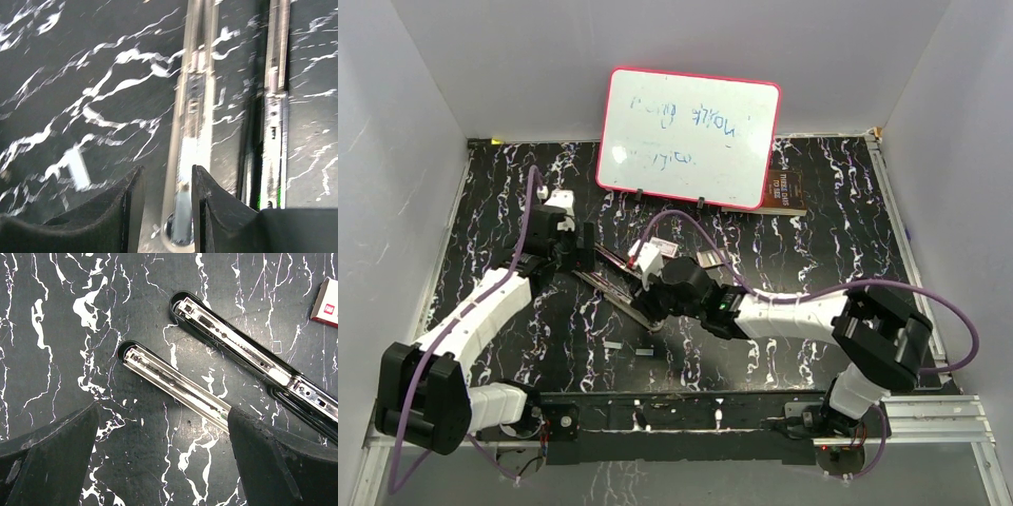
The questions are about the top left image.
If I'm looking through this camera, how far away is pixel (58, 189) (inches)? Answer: ~9.4 in
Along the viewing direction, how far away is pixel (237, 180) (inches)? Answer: ~9.0 in
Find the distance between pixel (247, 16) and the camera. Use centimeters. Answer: ~26.5 cm
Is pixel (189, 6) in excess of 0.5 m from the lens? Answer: no
